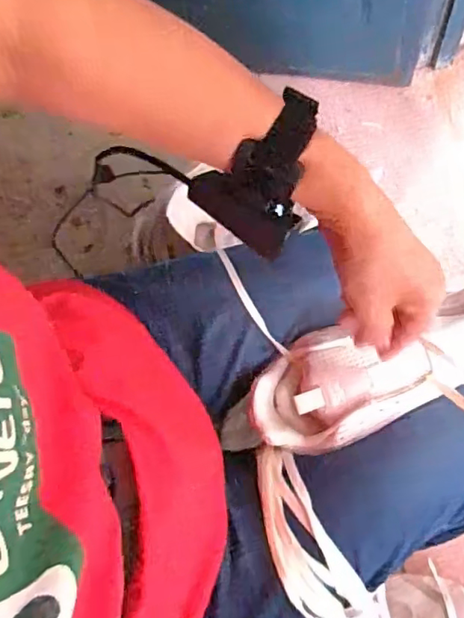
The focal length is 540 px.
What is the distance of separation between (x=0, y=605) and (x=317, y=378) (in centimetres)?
28.2

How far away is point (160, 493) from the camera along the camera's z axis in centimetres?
36.3

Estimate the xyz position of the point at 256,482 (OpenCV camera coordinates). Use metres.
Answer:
(0.026, 0.139, 0.459)

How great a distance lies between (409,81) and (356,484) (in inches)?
31.40

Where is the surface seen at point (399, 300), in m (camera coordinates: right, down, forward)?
(0.104, -0.006, 0.318)

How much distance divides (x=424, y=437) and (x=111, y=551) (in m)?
0.27

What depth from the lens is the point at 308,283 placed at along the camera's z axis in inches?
18.86

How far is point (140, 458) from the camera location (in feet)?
1.19

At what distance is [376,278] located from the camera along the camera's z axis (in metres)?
0.31

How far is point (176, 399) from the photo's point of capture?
424 mm

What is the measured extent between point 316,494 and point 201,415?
11.6 centimetres

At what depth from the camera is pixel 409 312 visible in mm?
326

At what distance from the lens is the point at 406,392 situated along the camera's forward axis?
1.440ft

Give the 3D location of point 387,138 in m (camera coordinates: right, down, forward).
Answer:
(0.299, -0.324, 0.966)

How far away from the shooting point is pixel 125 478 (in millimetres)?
340

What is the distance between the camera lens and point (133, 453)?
35.9 centimetres
